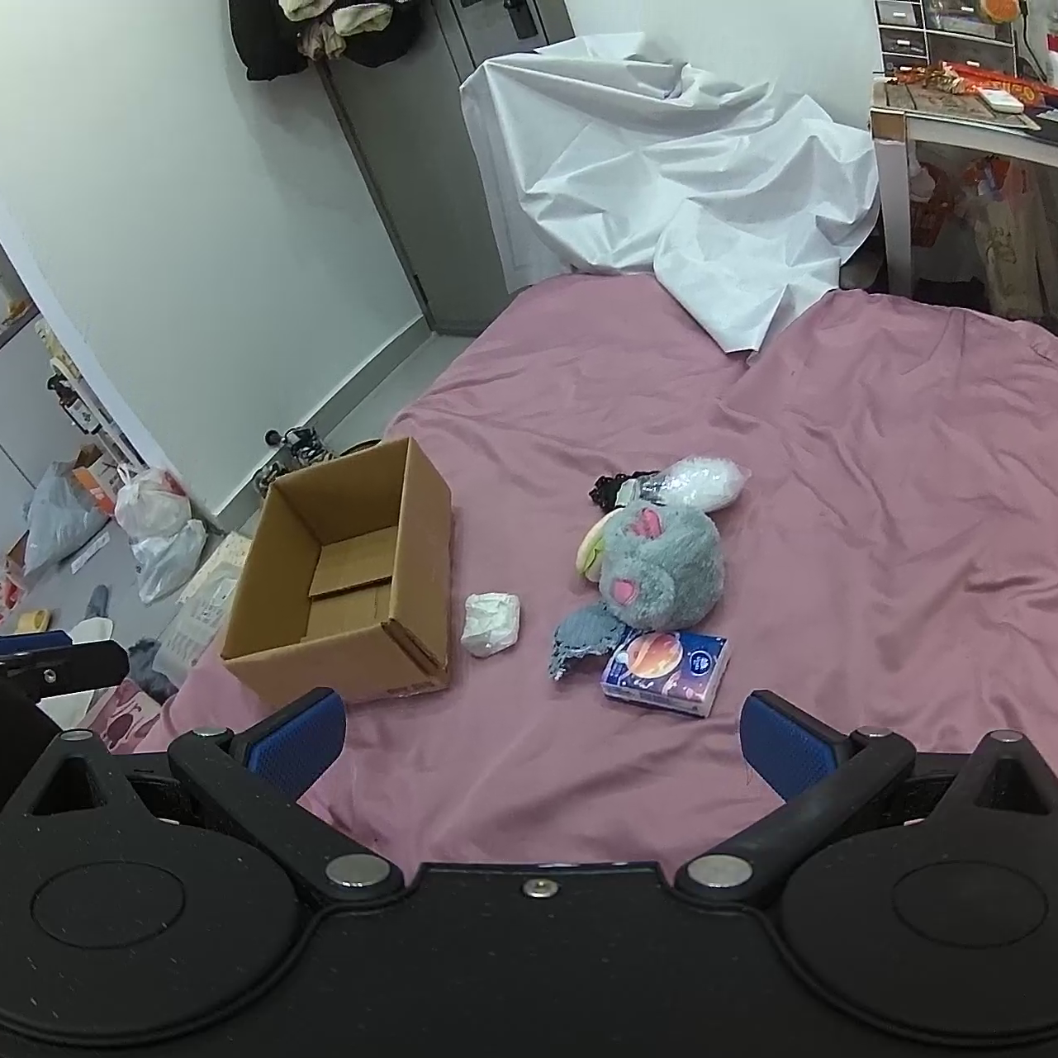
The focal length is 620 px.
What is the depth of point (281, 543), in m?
0.55
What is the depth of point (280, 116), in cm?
123.7
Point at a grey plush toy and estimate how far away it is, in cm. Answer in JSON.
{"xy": [661, 571], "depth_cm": 38.4}
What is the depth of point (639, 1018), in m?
0.04
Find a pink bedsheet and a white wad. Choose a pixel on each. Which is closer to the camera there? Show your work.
Pink bedsheet: pixel (896, 513), depth ≈ 41.7 cm
White wad: pixel (491, 624), depth ≈ 45.9 cm
Comparison: 41.7 < 45.9
Closer to the camera: pink bedsheet
